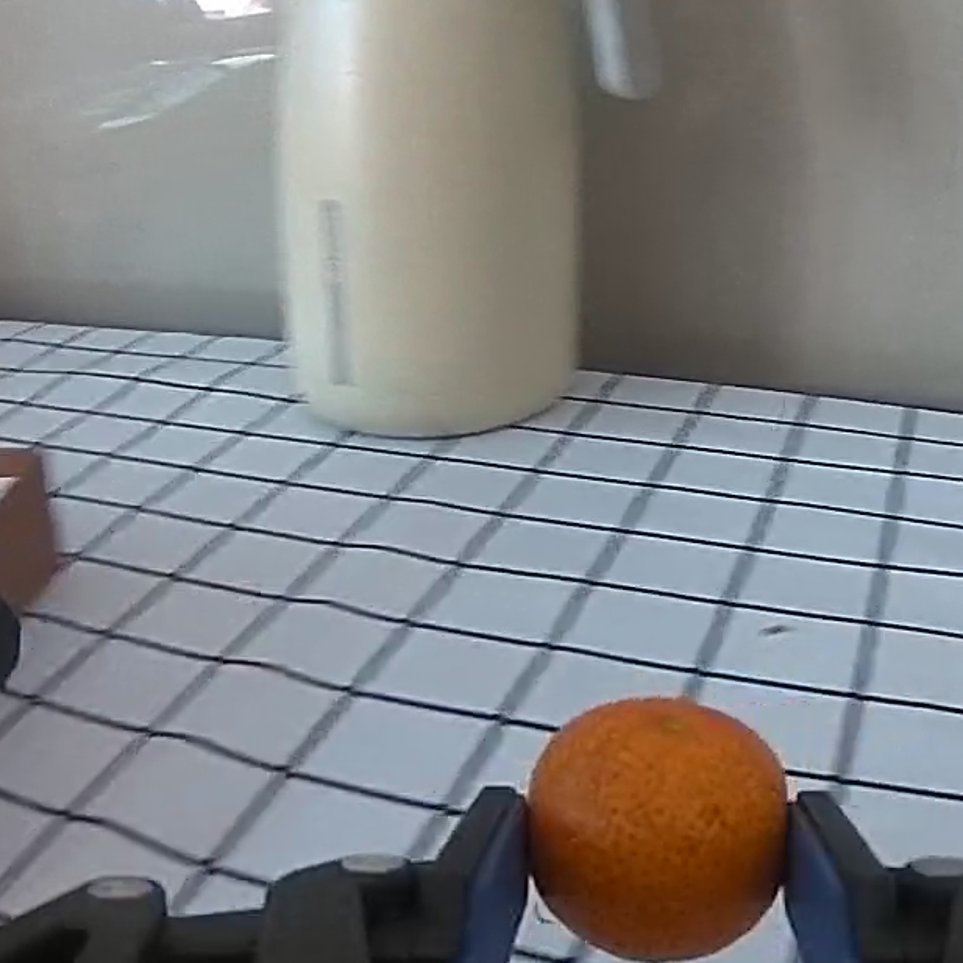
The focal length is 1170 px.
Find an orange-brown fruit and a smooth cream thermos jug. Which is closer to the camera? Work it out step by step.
Orange-brown fruit: at (654, 803), depth ≈ 13.0 cm
Smooth cream thermos jug: at (429, 111), depth ≈ 43.3 cm
Comparison: 13.0 < 43.3
Closer: orange-brown fruit
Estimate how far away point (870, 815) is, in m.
0.289
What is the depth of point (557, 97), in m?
0.460
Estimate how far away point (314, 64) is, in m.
0.435
